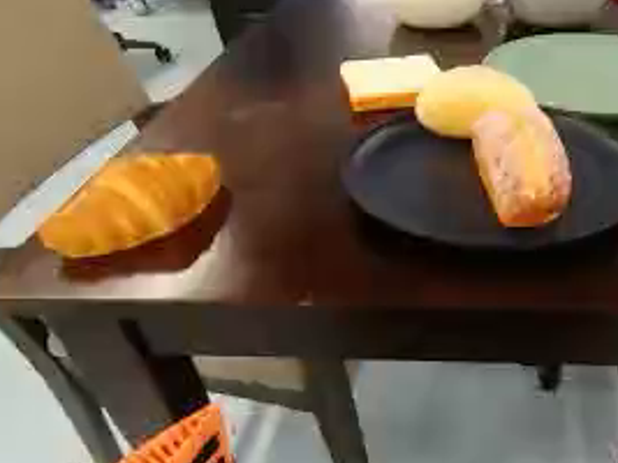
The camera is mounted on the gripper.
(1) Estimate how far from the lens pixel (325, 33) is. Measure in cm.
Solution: Approx. 86.8 centimeters.
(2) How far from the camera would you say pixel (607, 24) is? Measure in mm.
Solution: Approx. 795 millimeters.
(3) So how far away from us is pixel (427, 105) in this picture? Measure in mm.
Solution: Approx. 521 millimeters.
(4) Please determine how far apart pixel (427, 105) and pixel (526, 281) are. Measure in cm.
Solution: Approx. 22.4 centimeters.
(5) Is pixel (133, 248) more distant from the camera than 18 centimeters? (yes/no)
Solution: Yes.
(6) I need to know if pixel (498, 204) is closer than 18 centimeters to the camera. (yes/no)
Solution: No.
